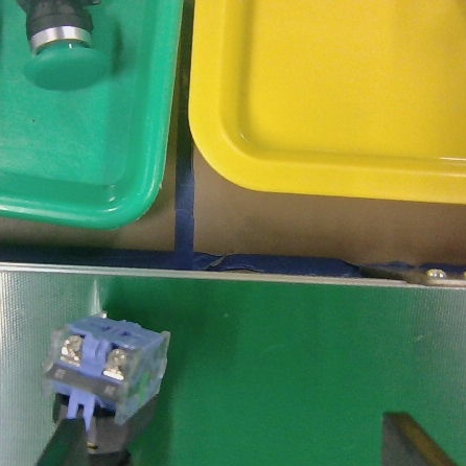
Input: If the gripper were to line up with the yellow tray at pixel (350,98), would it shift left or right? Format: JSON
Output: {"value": "right"}
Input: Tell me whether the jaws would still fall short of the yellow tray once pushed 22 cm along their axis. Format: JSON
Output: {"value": false}
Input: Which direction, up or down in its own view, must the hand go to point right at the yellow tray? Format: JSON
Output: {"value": "up"}
